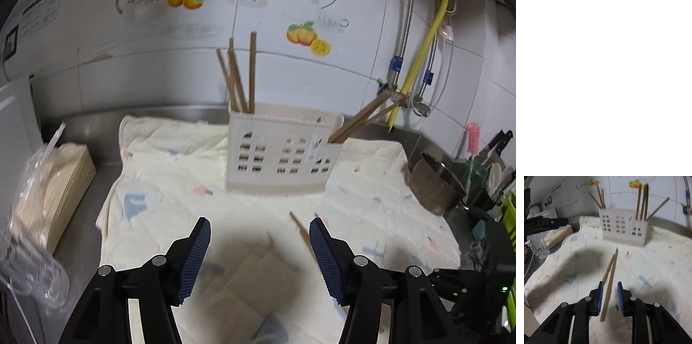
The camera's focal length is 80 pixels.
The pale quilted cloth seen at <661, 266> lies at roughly 20.5 centimetres from the camera.
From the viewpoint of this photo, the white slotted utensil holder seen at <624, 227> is 26.8 centimetres away.
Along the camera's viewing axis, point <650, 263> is 22.1 centimetres out.
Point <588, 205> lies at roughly 39.8 centimetres from the camera.
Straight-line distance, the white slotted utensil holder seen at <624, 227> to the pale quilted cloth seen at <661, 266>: 18.5 centimetres.
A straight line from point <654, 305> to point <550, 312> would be 22.1 centimetres long.
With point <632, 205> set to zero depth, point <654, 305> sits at -24.9 centimetres.
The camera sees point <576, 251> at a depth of 30.9 centimetres.
